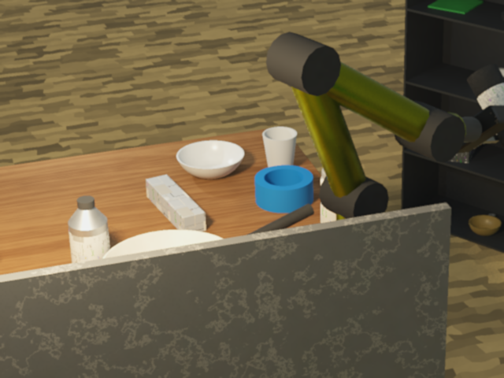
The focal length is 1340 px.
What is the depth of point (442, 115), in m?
2.102
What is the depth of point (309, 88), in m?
1.991
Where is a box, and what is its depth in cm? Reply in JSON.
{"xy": [175, 204], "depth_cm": 249.1}
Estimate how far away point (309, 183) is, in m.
2.532
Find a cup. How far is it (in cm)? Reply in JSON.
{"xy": [279, 146], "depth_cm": 264.2}
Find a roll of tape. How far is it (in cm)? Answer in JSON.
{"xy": [283, 188], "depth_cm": 251.6}
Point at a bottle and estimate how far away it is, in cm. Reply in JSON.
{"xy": [88, 231], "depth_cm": 228.8}
